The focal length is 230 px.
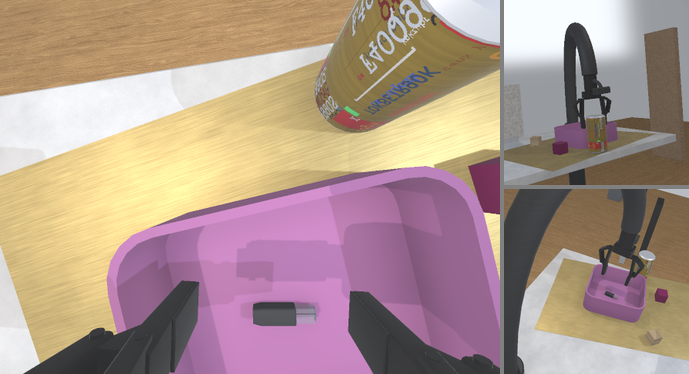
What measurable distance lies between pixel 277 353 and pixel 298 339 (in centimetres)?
2.1

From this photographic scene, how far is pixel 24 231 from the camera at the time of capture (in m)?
0.20

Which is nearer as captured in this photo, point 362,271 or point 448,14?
point 448,14

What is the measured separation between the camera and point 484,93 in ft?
0.58

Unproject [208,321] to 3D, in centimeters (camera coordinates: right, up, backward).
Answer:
(-3.4, -11.1, -18.8)

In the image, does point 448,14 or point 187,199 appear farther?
point 187,199

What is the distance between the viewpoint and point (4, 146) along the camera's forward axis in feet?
0.65

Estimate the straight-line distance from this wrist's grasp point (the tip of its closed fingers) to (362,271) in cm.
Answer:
9.4

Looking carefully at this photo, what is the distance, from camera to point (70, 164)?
19.5 centimetres

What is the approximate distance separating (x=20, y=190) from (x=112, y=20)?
1127 mm

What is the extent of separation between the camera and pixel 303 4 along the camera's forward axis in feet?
3.07

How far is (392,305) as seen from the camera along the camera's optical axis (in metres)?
0.18

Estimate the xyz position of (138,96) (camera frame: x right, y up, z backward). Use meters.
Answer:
(-0.093, 0.076, -0.192)

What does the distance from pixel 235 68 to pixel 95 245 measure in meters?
0.19

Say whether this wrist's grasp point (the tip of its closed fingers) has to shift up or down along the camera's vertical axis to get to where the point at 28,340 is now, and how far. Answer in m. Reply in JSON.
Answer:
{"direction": "down", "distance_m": 0.069}

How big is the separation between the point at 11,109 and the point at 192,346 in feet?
0.84

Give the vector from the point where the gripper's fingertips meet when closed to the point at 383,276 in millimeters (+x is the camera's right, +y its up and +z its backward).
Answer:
(92, -4, -53)

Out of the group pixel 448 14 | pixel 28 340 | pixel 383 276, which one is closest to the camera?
pixel 448 14

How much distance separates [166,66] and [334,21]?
717mm

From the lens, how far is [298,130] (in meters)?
0.18

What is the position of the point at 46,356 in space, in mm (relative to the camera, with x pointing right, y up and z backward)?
(-178, -148, -200)

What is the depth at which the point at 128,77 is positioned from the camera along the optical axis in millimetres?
192

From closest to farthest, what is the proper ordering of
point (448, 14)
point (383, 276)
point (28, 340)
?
point (448, 14)
point (383, 276)
point (28, 340)

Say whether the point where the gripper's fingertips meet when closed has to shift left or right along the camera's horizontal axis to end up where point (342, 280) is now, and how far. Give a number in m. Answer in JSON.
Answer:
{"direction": "right", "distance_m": 0.061}

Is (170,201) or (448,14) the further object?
(170,201)

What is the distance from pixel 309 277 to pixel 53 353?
9.12 inches

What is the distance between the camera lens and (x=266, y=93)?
0.608ft
